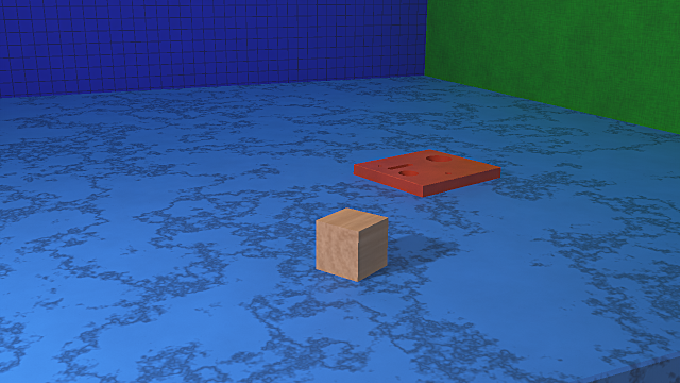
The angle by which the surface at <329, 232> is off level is 90 deg.
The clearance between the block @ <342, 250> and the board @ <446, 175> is 17.5 centimeters.
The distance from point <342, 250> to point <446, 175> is 27.0 centimeters.
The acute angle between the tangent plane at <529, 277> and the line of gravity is 90 deg.
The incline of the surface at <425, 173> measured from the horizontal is 0 deg.
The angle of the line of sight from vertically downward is 73 deg.
